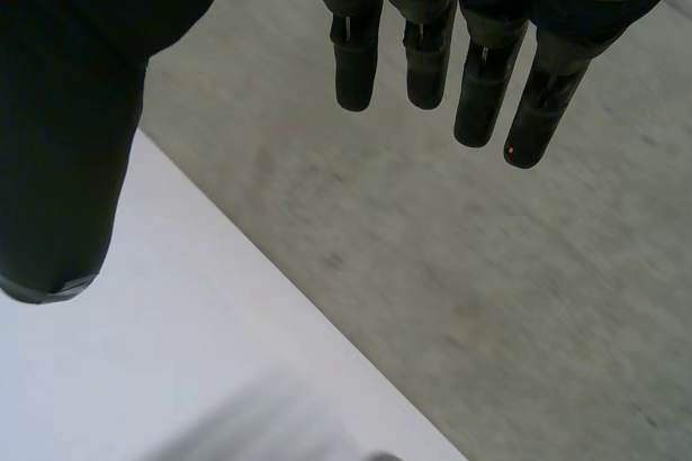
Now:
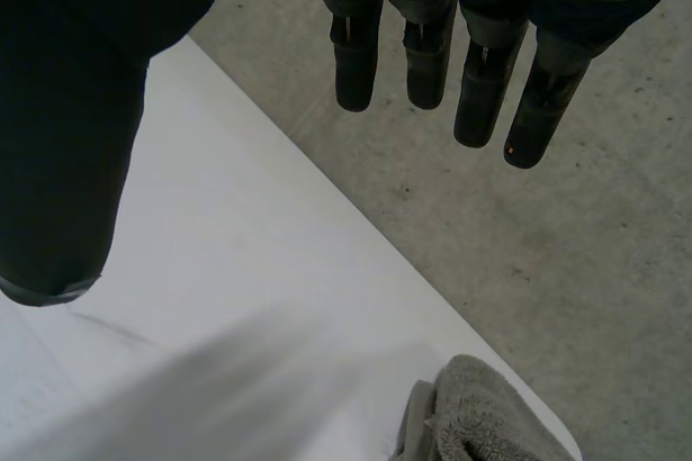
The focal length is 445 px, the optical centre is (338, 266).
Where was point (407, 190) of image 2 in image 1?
[337, 259]
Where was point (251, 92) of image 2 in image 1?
[177, 158]
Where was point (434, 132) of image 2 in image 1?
[363, 200]
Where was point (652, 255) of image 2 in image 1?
[584, 325]
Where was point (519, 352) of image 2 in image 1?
[460, 427]
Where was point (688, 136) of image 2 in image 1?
[608, 205]
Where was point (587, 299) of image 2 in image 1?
[525, 371]
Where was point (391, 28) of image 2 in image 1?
[313, 96]
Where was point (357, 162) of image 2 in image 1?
[285, 229]
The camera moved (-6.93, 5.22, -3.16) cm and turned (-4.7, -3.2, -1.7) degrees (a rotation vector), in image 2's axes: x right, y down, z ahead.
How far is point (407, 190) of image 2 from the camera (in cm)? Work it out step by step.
In image 1: (337, 259)
Lens distortion: small
With the camera's turn undone = (337, 259) rotated by (4.7, 3.2, 1.7) degrees = (363, 223)
Parallax in x = 363 − 407 = -44 px
Pixels from centre = 363 − 338 = 25 px
Depth = (focal length × move right − pixels from centre × move ahead) / parallax = (445 × (-6.93) − 25 × (-3.16)) / (-44) = (-3083.85 − (-79)) / (-44) = -3004.85 / (-44) = 68.3 cm
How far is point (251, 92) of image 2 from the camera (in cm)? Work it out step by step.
In image 1: (177, 158)
Lens distortion: small
With the camera's turn undone = (177, 158) rotated by (4.7, 3.2, 1.7) degrees = (205, 116)
Parallax in x = 205 − 251 = -46 px
Pixels from centre = 205 − 338 = -133 px
Depth = (focal length × move right − pixels from centre × move ahead) / parallax = (445 × (-6.93) − (-133) × (-3.16)) / (-46) = (-3083.85 − 420.28) / (-46) = -3504.13 / (-46) = 76.2 cm
